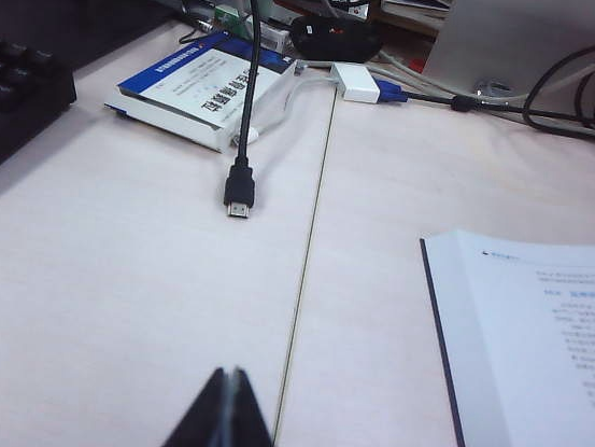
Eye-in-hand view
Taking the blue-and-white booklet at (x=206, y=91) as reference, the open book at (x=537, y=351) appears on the right side in the photo.
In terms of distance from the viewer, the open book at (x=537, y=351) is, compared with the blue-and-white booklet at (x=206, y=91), closer.
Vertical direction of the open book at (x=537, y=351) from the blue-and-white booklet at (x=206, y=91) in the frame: down
